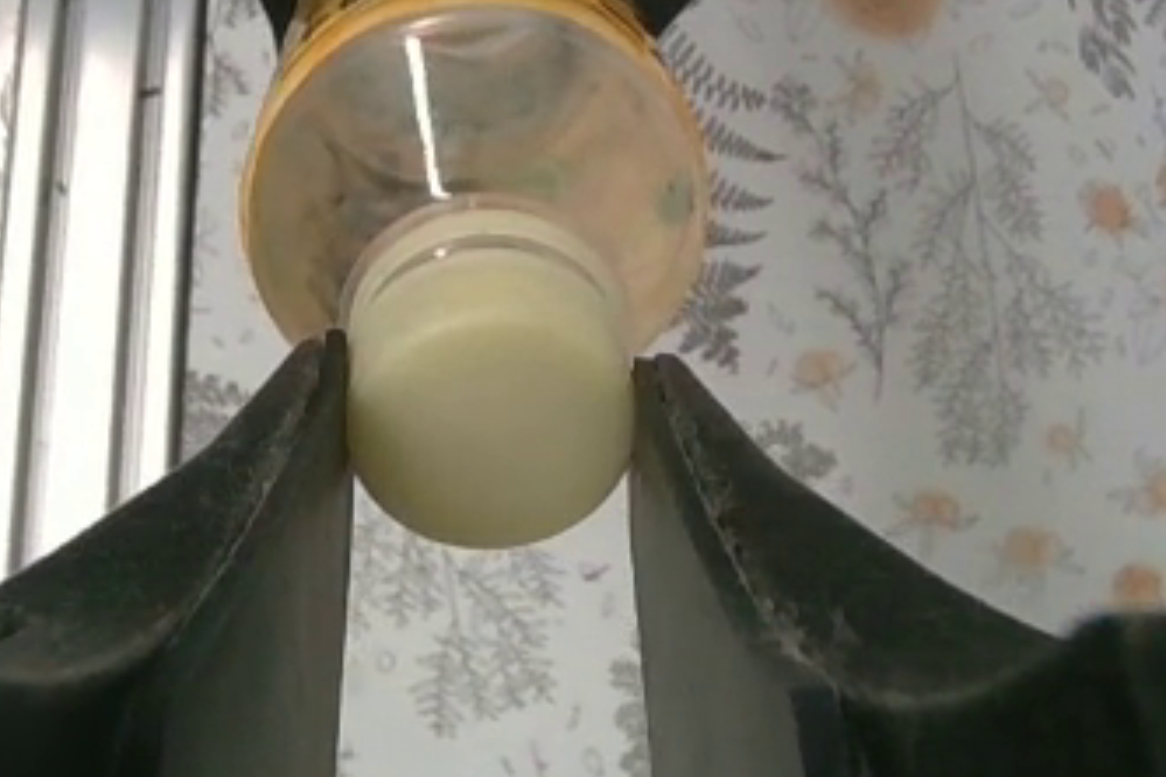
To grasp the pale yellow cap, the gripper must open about 2.9 centimetres.
